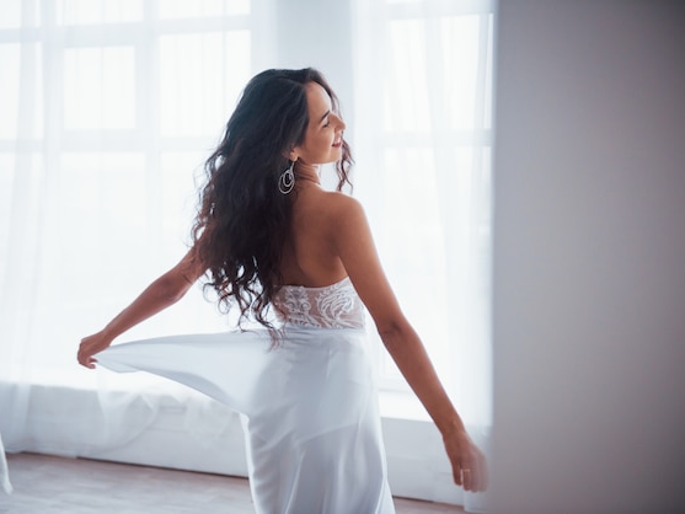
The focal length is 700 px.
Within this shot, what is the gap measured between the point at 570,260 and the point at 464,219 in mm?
466

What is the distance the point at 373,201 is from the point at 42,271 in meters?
1.90

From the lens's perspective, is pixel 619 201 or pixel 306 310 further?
pixel 619 201

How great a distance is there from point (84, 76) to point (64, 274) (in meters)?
1.07

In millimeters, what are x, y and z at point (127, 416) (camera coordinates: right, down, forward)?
(-1141, 844, 3694)

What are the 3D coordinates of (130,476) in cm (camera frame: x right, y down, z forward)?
(-107, 111, 351)

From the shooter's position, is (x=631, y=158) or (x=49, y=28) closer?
(x=631, y=158)

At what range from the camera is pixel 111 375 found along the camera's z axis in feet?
12.2

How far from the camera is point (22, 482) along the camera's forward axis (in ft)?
11.3

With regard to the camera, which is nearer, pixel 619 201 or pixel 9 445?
pixel 619 201

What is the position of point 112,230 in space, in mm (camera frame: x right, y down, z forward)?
(-1224, -141, 3707)

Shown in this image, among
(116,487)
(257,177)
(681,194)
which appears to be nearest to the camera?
(257,177)

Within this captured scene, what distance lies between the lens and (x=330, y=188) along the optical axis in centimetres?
329

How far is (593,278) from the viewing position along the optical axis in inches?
114

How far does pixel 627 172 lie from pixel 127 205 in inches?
95.9

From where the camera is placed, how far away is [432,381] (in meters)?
1.38

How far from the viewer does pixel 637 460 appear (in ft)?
9.46

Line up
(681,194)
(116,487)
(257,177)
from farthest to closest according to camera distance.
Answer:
1. (116,487)
2. (681,194)
3. (257,177)

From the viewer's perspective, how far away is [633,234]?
286 cm

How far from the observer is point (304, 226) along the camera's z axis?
5.17ft

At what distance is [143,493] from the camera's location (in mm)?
3284

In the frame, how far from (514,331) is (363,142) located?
3.53ft

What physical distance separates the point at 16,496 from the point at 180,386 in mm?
890
